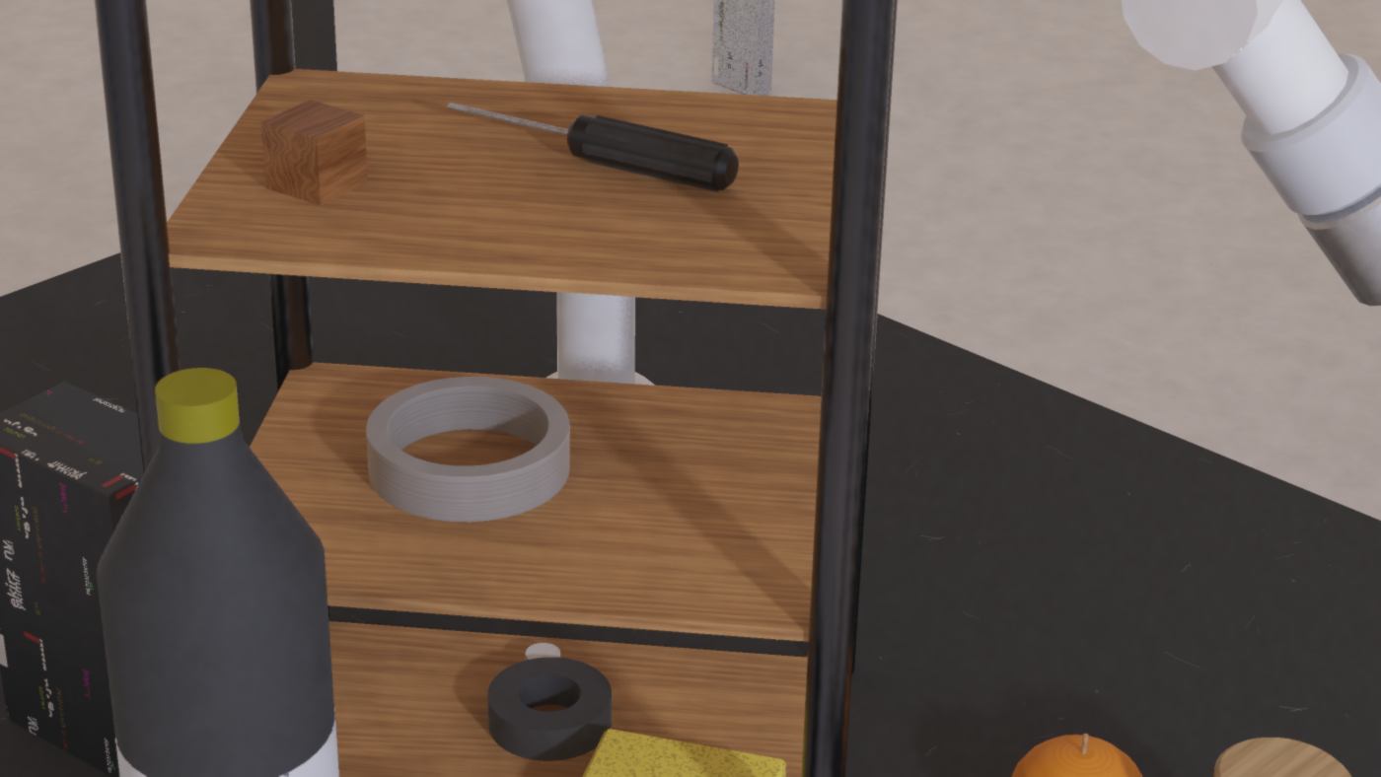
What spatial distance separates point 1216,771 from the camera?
1.06 meters

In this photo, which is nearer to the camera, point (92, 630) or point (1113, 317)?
point (92, 630)

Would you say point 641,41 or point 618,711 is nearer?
point 618,711

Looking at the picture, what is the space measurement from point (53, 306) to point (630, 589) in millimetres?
733

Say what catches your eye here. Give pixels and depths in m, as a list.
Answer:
- screwdriver [639, 149]: 1.043 m
- block [315, 152]: 1.009 m

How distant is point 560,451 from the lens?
1119 mm

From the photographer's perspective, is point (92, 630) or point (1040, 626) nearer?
point (92, 630)

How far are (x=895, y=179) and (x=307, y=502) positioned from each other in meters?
3.15

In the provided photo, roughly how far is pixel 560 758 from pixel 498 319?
49.7cm

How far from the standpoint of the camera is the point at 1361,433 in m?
3.44

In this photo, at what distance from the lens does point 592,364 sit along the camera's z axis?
1446 mm

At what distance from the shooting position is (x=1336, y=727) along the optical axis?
49.40 inches

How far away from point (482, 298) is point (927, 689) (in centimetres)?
52.6

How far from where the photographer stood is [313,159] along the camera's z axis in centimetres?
101.1

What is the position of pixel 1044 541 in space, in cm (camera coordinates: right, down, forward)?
(20.7, 9.0, 140.8)

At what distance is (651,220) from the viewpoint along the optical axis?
39.90 inches

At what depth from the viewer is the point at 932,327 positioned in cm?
370.3

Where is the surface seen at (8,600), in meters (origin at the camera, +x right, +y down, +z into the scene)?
(-0.338, 0.105, 1.191)
